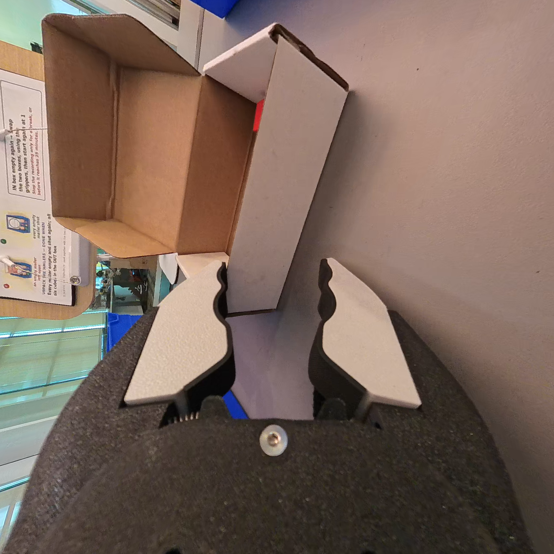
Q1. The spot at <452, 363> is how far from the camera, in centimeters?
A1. 9.3 cm.

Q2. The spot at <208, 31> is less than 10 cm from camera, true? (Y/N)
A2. N.

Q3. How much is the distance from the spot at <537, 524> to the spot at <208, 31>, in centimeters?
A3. 52.3 cm.

